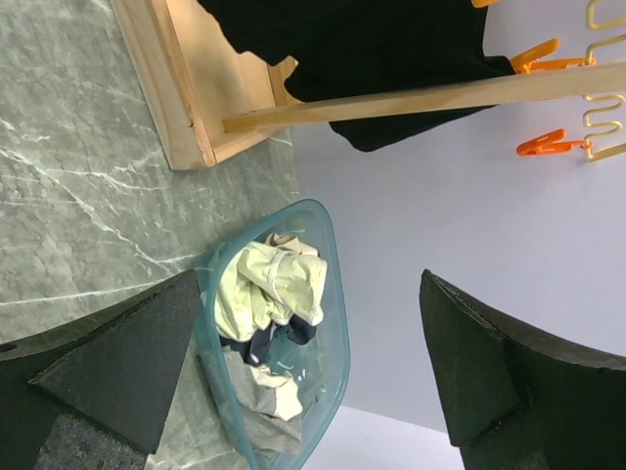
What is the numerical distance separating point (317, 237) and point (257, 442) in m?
0.281

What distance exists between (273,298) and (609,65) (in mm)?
409

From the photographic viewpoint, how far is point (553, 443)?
0.066 m

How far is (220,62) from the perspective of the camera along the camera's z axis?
46.4cm

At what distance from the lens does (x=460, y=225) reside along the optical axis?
56.3 cm

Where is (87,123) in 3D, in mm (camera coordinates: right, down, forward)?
(-202, -94, 331)

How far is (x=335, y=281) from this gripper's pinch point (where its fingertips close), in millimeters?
441

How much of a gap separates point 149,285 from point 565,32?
543mm

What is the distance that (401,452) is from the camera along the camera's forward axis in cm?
68.1

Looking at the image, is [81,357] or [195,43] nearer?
[81,357]

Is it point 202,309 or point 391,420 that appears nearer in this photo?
point 202,309

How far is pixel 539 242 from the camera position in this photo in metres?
0.523

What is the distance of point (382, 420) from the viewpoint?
753 millimetres

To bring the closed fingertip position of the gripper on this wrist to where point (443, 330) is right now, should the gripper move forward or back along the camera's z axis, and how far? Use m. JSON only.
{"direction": "back", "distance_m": 0.029}

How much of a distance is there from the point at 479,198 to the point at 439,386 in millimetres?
463

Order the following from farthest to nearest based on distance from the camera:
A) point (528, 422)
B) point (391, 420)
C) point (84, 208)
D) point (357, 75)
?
point (391, 420)
point (357, 75)
point (84, 208)
point (528, 422)

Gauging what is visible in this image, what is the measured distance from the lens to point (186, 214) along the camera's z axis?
1.429 ft

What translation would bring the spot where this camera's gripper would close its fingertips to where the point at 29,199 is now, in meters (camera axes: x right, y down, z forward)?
(-0.219, -0.044, 0.145)

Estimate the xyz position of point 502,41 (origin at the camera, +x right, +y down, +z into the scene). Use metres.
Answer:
(0.223, -0.234, 0.467)

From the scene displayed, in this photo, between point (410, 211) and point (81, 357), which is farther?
point (410, 211)

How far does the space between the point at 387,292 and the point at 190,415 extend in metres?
0.357

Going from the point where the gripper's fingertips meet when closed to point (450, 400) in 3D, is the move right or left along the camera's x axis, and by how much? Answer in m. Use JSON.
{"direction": "right", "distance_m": 0.044}

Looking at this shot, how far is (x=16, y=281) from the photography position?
0.946 feet

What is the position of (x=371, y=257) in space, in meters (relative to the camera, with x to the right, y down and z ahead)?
(0.086, 0.041, 0.648)

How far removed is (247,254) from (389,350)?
373 millimetres

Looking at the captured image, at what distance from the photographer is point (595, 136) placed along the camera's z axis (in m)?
0.450

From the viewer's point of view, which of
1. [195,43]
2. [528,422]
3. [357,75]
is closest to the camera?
[528,422]
